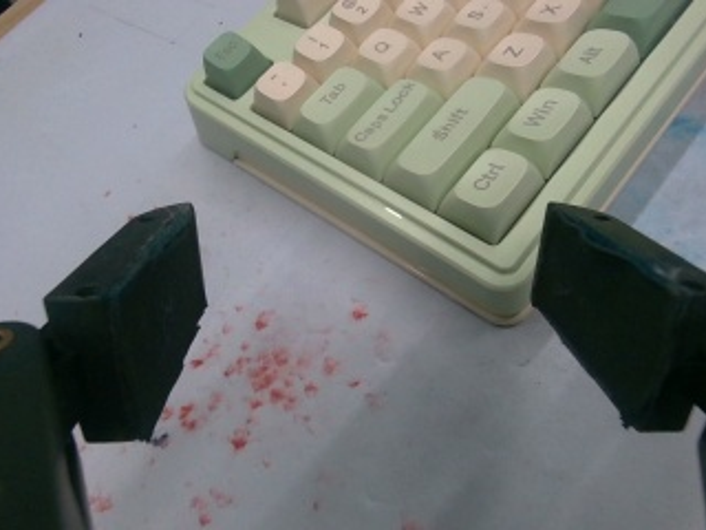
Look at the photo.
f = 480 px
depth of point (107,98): 9.6 inches
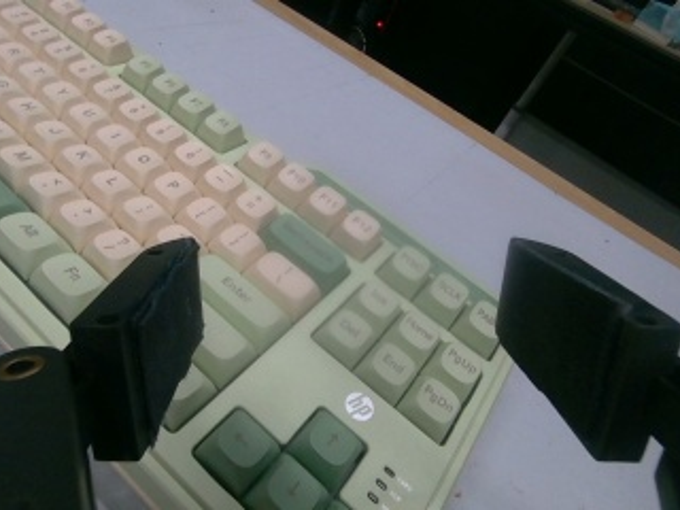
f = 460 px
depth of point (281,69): 15.1 inches
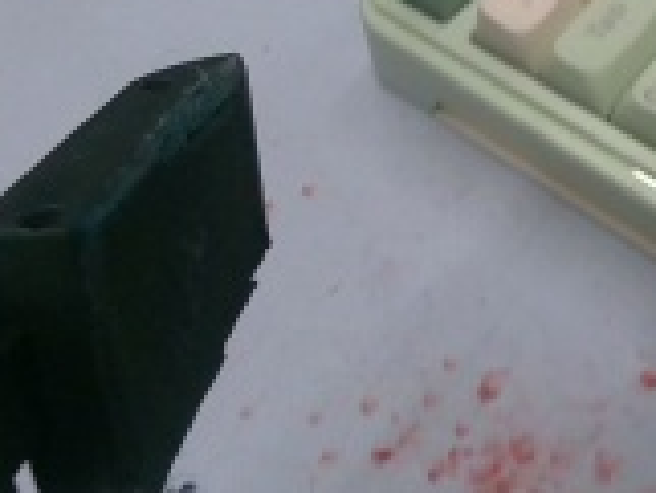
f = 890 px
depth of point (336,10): 10.0 inches
